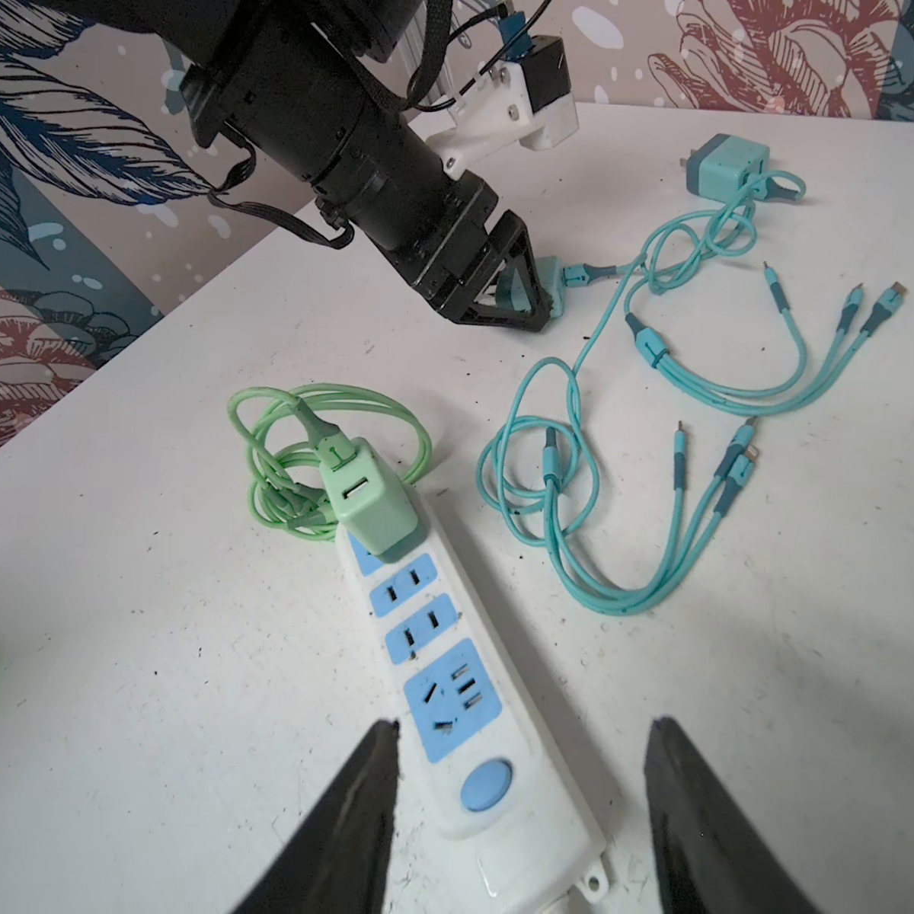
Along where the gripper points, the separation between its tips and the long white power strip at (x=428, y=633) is 107 millimeters.
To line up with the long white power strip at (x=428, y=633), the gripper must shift left.
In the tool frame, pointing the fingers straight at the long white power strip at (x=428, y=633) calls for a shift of 40 millimeters left and 83 millimeters down.
